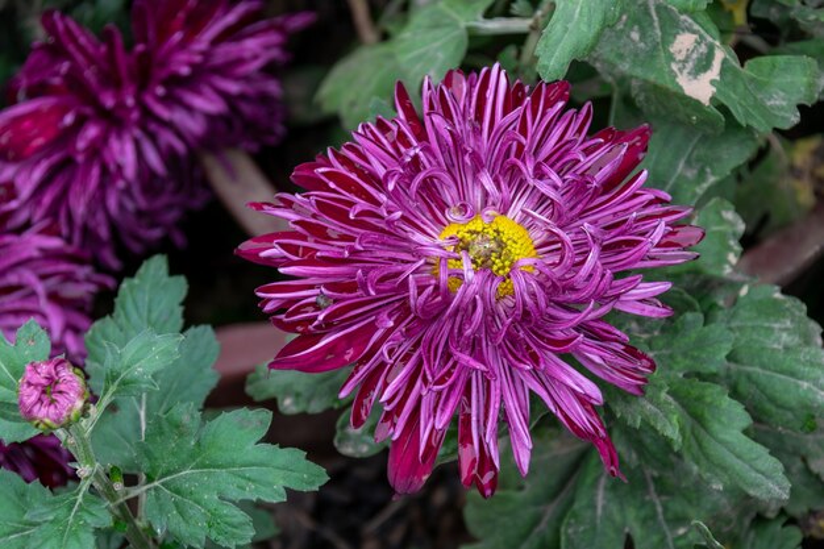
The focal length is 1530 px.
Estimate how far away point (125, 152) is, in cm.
47.4
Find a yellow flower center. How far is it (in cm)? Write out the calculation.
Position in the image: (490, 249)
Edges: (440, 237), (537, 253)
Size in pixels = sqrt((537 - 440)^2 + (253 - 237)^2) = 98 px
Actual size: about 2.2 cm
Depth = focal length * actual size / size in pixels = 1530 * 2.2 / 98 = 34.3 cm
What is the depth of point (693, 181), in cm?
39.8
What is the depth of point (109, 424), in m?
0.396
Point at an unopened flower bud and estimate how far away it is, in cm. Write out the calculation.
Position in the image: (51, 394)
Edges: (33, 424), (70, 362)
Size in pixels = sqrt((70 - 33)^2 + (424 - 362)^2) = 72 px
Actual size: about 1.5 cm
Depth = focal length * actual size / size in pixels = 1530 * 1.5 / 72 = 31.9 cm
